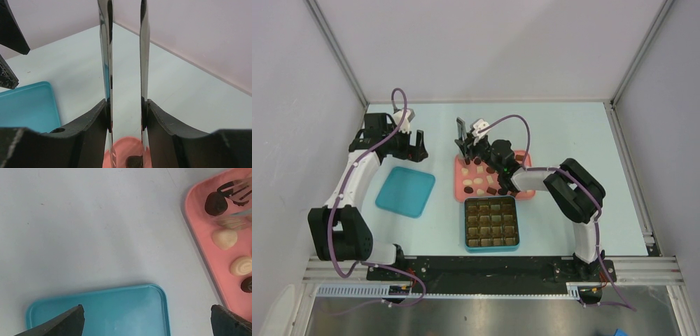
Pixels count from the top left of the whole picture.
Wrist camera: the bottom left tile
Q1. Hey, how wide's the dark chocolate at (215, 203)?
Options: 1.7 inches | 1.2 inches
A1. 1.2 inches

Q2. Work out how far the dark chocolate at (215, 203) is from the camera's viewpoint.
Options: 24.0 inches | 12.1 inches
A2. 12.1 inches

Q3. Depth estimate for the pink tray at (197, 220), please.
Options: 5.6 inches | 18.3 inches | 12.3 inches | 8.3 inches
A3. 12.3 inches

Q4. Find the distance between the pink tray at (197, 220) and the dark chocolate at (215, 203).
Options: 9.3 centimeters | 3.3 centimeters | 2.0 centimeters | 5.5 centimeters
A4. 3.3 centimeters

